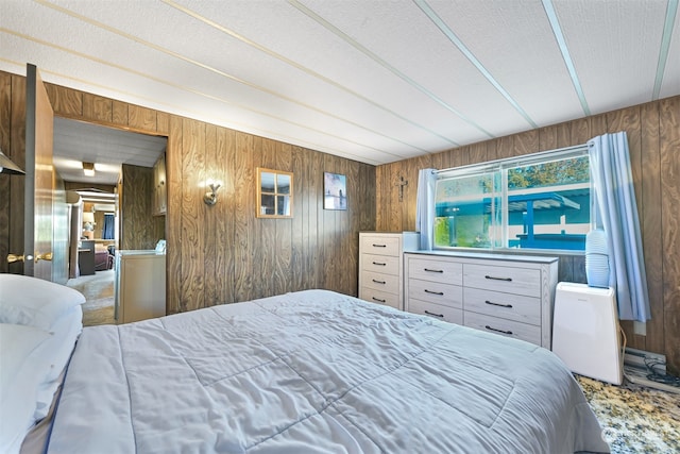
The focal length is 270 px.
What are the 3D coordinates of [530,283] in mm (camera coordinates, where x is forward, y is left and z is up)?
(2523, -1784, -527)

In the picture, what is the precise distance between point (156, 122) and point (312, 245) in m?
2.16

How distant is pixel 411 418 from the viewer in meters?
0.77

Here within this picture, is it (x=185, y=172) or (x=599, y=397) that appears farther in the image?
(x=185, y=172)

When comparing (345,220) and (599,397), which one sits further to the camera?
(345,220)

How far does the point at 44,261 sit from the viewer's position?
1641 millimetres

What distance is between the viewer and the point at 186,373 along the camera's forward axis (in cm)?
101

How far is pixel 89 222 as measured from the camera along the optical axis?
378 inches

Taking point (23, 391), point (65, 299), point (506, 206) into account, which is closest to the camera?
point (23, 391)

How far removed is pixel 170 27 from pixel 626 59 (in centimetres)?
278

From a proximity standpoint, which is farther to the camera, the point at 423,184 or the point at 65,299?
the point at 423,184

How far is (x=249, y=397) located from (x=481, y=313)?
2.66 metres

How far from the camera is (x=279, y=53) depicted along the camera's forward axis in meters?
1.69

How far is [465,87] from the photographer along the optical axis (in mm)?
2086

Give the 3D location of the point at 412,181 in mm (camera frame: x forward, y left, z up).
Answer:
(4117, -1111, 697)

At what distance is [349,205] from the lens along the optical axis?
4184 millimetres

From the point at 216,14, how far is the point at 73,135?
3.06 metres

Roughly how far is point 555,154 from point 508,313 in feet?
5.75

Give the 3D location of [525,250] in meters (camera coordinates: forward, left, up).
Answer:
(3.09, -2.12, -0.27)

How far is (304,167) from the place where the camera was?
3.61m

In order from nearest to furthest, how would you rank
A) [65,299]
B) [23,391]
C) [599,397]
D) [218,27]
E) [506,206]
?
[23,391] → [65,299] → [218,27] → [599,397] → [506,206]

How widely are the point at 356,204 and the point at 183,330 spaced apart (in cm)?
317

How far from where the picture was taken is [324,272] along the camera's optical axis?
12.5ft
